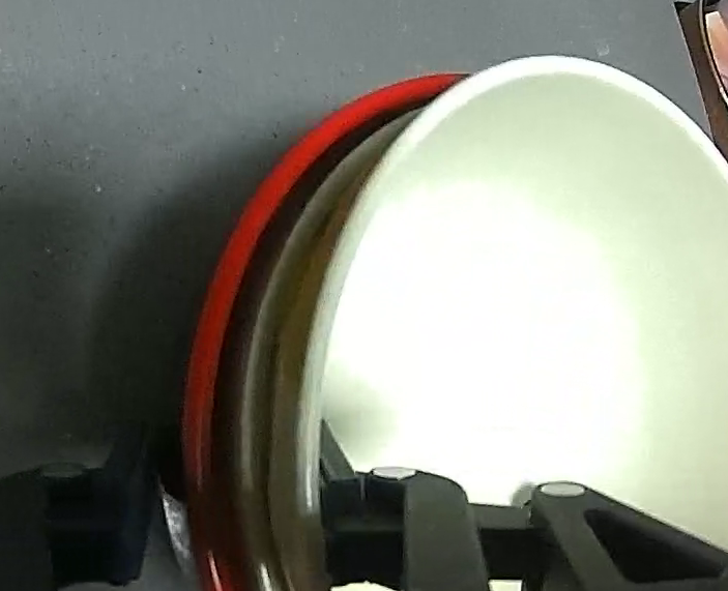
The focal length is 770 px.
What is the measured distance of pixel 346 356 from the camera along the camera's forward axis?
0.192 metres

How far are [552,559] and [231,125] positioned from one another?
0.550 feet

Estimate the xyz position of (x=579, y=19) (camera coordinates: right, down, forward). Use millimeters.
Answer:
(103, -124, 329)

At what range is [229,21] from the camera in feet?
0.748

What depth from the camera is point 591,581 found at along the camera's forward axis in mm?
77

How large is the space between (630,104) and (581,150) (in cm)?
2.0

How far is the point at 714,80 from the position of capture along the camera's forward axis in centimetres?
63.5

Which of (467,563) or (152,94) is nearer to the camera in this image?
(467,563)

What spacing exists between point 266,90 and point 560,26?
0.520ft

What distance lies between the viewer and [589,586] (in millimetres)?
76

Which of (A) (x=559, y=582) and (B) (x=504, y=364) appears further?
(B) (x=504, y=364)

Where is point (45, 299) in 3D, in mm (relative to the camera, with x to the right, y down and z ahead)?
(-81, 2, 185)

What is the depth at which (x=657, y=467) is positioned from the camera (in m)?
0.206

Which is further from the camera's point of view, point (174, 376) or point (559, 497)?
point (174, 376)

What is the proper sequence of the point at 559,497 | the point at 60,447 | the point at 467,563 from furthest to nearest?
the point at 60,447 → the point at 559,497 → the point at 467,563

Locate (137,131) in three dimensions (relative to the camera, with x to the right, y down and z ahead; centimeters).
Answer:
(-6.3, -4.6, 20.6)

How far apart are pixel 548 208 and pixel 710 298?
0.170 feet

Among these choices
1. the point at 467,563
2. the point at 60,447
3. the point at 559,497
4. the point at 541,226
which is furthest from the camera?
the point at 541,226

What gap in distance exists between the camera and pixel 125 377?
19.4 cm

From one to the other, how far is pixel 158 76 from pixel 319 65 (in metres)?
0.056

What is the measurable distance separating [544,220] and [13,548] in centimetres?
15.8

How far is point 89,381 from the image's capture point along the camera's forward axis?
7.41 inches

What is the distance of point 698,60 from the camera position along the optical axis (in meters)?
0.646
